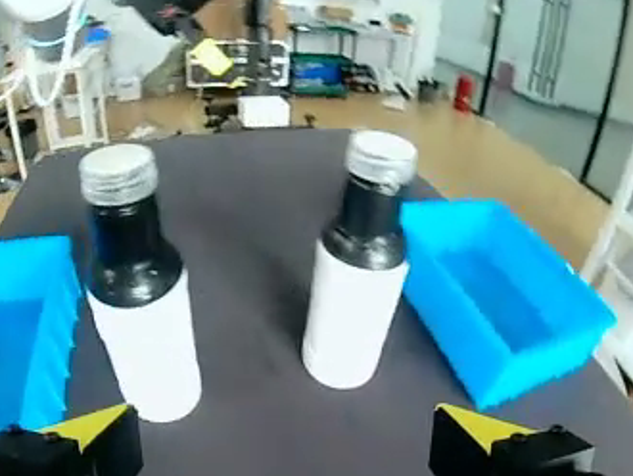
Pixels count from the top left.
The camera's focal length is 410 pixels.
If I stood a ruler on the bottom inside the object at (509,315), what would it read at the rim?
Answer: 7 cm
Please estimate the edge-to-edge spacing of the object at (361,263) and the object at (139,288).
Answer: 8 cm
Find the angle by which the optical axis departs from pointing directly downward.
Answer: 56 deg
